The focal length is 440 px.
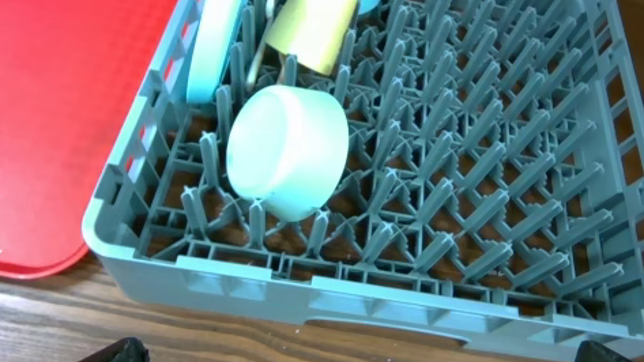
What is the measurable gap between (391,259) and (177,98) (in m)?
0.258

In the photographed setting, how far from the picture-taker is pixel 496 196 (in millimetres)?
425

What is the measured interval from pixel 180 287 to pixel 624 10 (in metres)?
0.797

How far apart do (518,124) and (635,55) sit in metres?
0.299

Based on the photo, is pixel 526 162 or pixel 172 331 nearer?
pixel 172 331

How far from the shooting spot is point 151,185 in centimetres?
41.4

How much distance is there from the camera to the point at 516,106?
1.696 ft

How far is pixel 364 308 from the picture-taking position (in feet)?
1.093

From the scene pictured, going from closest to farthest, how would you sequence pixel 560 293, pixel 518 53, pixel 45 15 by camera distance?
pixel 560 293 < pixel 45 15 < pixel 518 53

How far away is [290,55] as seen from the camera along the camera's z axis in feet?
1.394

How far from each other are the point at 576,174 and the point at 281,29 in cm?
37.9

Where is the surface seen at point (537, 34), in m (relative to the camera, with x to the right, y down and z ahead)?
(0.301, -0.204, 0.599)

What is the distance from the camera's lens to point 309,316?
370 mm

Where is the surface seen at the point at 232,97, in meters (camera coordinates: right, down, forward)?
(-0.089, -0.084, 0.456)

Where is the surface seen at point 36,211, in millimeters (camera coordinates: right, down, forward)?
(-255, 28, 415)

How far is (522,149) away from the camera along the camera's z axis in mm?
499

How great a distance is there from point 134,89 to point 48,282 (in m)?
0.214

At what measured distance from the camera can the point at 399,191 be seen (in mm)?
457

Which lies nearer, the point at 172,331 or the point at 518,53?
the point at 172,331

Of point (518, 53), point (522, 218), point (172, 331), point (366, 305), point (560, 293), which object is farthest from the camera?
point (518, 53)

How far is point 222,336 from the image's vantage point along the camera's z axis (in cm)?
38.2

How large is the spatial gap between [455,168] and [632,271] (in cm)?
20.1
